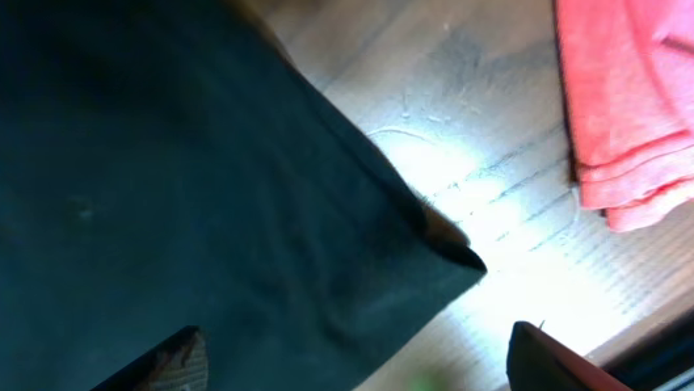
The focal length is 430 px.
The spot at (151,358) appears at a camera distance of 77 mm.
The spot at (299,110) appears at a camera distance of 131 mm.
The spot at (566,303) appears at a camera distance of 195 mm.
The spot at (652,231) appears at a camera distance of 180 mm.
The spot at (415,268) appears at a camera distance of 168 mm.
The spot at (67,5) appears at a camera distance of 109 mm.
